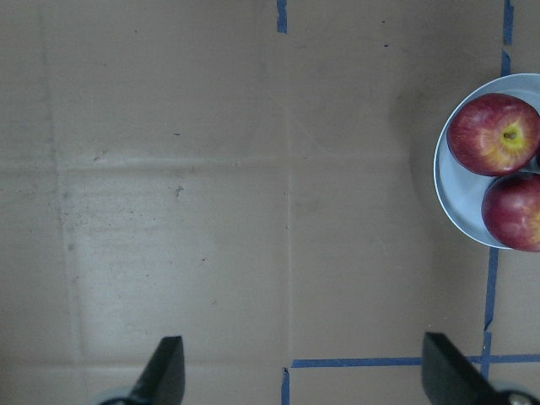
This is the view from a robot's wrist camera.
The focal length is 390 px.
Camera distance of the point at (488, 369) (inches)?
18.4 inches.

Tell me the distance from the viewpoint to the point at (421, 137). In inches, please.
16.7 inches.

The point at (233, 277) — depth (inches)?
17.6 inches.

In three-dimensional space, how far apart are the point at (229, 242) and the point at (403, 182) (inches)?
8.0 inches.

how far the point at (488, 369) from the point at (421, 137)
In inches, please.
11.4 inches.

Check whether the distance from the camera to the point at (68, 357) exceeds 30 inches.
No.

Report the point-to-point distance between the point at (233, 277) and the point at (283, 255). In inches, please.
2.5 inches.

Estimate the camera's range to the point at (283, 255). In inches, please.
17.4 inches.

